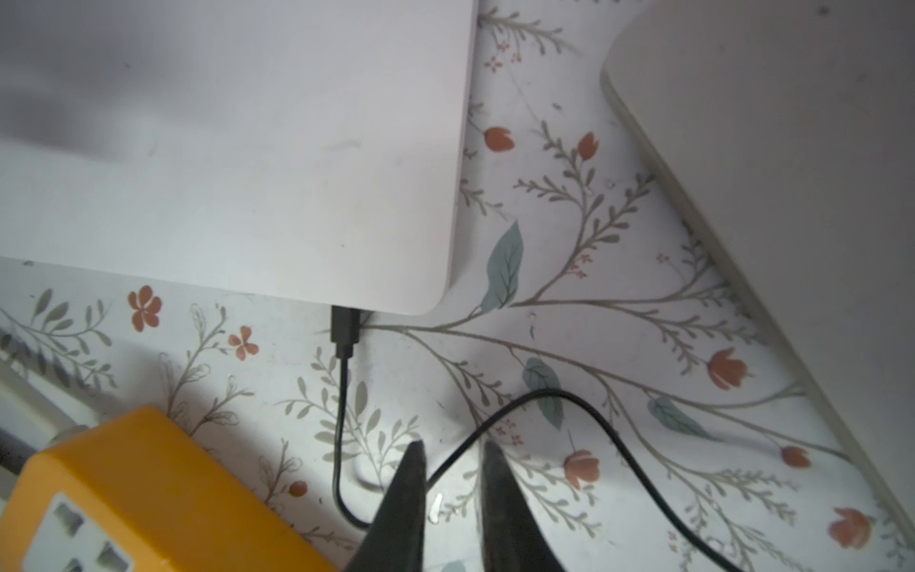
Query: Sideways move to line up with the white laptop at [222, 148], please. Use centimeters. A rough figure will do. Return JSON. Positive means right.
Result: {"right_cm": -8}
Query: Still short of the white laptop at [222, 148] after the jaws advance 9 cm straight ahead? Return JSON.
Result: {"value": false}
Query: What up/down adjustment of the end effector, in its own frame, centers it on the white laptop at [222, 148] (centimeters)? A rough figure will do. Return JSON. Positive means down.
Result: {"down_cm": -8}
